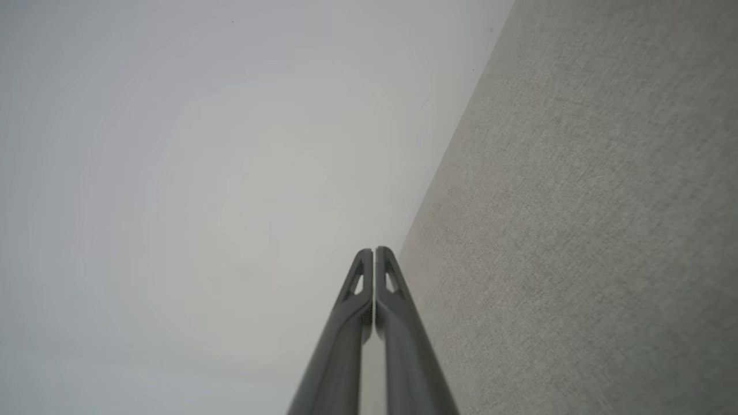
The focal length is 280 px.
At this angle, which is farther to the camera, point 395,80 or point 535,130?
point 395,80

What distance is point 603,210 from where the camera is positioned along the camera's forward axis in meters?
0.15

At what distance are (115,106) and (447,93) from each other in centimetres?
60.2

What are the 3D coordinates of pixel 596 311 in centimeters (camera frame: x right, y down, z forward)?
(11.7, 5.3, 14.4)

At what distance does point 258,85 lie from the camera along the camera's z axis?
1.690ft

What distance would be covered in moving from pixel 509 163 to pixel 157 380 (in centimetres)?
104.4

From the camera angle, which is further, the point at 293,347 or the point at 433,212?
the point at 293,347

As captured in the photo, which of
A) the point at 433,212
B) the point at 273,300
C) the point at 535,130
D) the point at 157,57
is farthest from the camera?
the point at 273,300

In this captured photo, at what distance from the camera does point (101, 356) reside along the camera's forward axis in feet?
2.52

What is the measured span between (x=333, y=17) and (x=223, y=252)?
0.53 m

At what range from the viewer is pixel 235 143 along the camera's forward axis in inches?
22.10

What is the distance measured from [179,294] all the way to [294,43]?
0.65 metres

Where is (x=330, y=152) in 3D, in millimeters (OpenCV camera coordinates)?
(-77, -113, 583)

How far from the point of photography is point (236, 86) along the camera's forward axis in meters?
0.51

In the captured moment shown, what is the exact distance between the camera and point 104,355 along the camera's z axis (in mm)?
769

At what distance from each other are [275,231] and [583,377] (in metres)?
0.61

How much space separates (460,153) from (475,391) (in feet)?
0.80

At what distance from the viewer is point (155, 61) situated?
0.47m

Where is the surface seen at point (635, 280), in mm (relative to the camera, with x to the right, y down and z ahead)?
(125, 34, 131)

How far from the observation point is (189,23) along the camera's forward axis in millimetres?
451

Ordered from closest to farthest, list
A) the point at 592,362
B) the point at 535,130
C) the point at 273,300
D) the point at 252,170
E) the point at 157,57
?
the point at 592,362 < the point at 535,130 < the point at 157,57 < the point at 252,170 < the point at 273,300

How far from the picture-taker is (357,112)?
54.6 cm

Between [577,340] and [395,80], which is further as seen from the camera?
[395,80]
